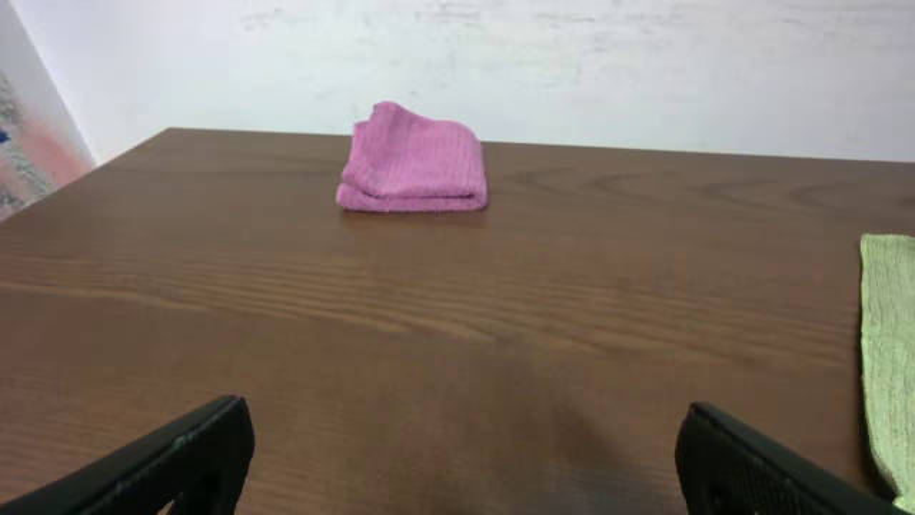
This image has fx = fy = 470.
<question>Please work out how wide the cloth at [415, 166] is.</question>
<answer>about 13.5 cm</answer>
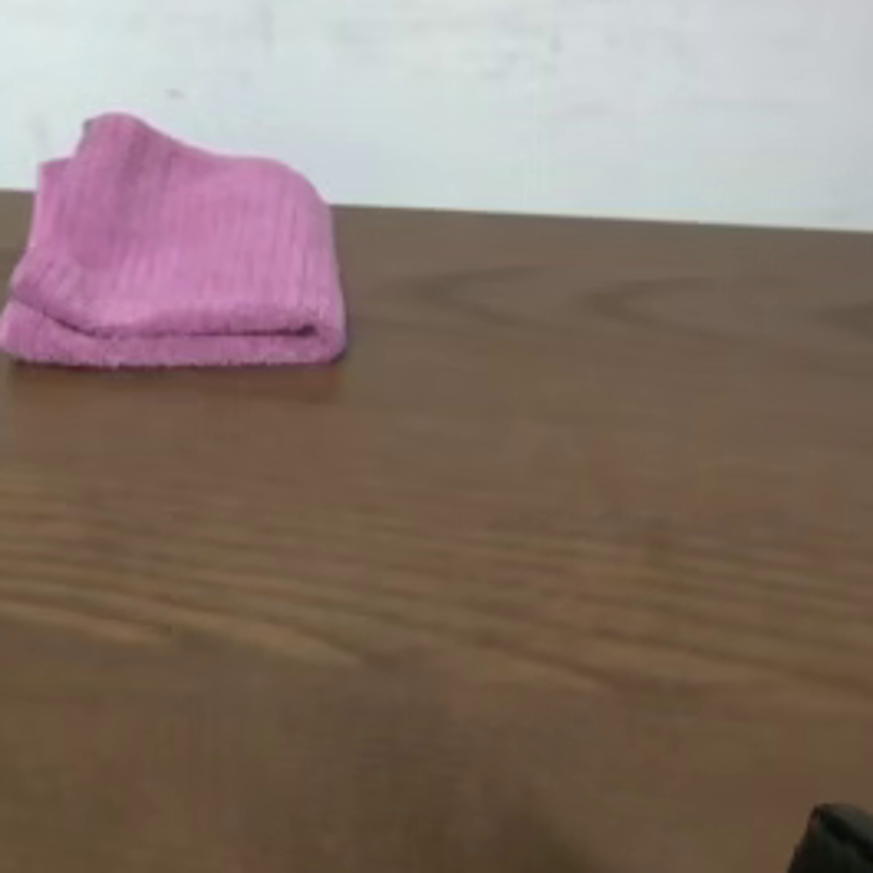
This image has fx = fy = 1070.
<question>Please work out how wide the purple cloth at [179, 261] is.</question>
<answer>about 13.5 cm</answer>
